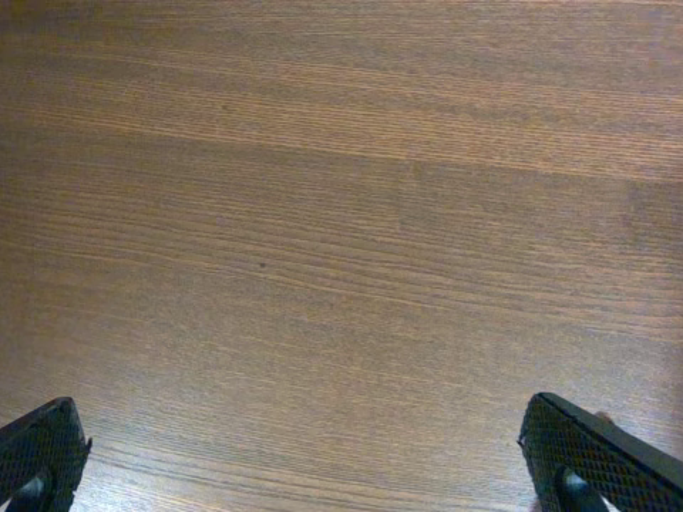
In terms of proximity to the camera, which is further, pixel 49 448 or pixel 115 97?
pixel 115 97

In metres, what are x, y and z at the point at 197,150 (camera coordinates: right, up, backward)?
(-0.116, 0.085, -0.364)

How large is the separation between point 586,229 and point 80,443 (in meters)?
0.34

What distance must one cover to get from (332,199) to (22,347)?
0.951ft

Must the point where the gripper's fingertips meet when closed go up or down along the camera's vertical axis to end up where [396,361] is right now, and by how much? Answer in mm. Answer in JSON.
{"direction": "down", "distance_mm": 43}

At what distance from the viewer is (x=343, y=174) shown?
35.2cm

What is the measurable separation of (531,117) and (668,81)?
0.09 metres

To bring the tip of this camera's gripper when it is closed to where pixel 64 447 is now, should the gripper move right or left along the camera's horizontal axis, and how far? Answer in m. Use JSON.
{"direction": "left", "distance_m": 0.045}

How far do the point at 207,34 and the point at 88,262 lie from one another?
0.692 ft

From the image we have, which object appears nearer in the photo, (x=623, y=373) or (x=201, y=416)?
(x=623, y=373)

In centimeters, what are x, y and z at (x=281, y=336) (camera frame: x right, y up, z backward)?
(-4.6, -6.1, -34.9)

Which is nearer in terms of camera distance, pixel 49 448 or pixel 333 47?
pixel 49 448

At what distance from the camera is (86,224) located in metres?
0.37

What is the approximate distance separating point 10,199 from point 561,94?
450 mm

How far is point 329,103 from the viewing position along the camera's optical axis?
35.6 cm

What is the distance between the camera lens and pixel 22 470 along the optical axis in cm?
7.1

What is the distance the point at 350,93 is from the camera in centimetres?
35.5

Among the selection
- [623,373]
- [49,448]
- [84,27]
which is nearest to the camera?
[49,448]

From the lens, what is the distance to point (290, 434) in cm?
34.5

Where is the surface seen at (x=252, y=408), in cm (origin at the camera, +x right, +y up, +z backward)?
(-6.8, -11.7, -34.8)

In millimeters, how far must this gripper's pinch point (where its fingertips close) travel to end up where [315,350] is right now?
255

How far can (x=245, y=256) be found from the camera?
1.166 ft

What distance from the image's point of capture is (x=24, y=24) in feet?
1.27

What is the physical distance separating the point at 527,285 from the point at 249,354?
0.21 metres

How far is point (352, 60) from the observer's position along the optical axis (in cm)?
35.7

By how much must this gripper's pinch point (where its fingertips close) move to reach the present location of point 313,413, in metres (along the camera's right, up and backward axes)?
(-0.013, -0.083, -0.249)

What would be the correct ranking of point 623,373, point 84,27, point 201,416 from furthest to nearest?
point 84,27, point 201,416, point 623,373
